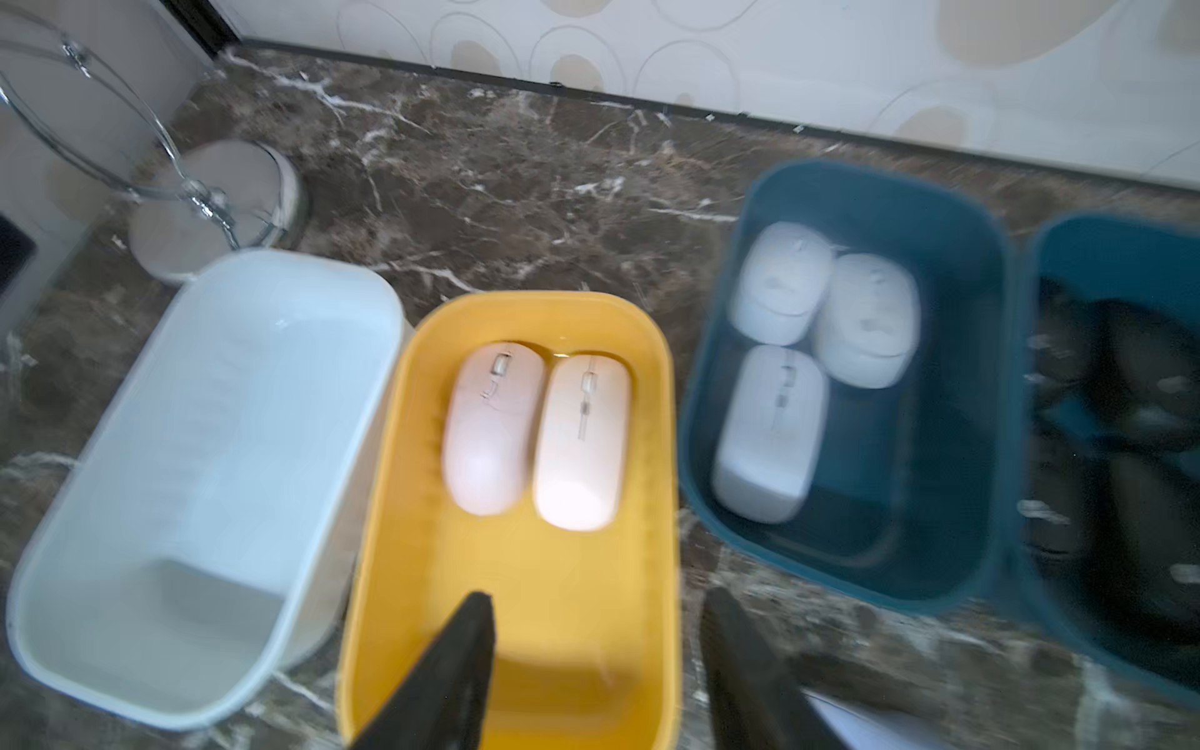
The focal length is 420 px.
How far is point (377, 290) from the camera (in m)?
0.29
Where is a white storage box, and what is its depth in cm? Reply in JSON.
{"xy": [181, 582], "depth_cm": 28.6}
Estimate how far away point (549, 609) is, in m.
0.27
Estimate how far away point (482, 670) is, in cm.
8.4
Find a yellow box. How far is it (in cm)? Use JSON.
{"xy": [585, 592], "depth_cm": 27.0}
